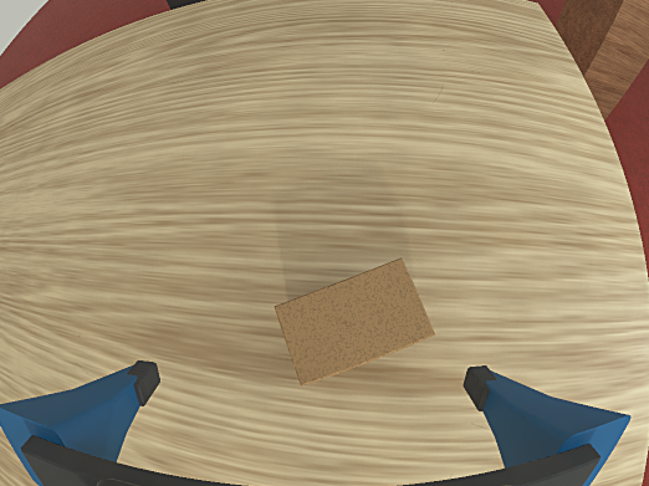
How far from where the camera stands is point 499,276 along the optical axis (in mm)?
191

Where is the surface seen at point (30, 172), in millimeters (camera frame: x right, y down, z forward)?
(-358, -95, 292)

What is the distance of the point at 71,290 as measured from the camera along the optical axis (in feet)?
0.734

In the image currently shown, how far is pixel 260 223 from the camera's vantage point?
0.730 feet

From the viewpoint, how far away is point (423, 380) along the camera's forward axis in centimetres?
17.5

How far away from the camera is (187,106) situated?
27.7 centimetres

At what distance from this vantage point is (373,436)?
0.166m

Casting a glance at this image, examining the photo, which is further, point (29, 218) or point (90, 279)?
point (29, 218)

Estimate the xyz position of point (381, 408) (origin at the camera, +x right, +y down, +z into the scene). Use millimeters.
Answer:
(33, 93, 172)

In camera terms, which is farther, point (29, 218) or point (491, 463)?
point (29, 218)

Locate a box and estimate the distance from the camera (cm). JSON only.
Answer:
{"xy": [353, 322], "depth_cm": 15.4}

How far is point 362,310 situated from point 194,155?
0.617 feet

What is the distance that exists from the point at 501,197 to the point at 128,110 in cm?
35.5

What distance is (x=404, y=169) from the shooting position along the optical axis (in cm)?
22.5

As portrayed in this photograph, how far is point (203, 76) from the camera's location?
291 millimetres

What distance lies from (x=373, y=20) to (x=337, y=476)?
1.296 ft

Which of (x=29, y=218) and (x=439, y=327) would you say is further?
(x=29, y=218)

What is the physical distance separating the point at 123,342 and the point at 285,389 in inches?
4.90
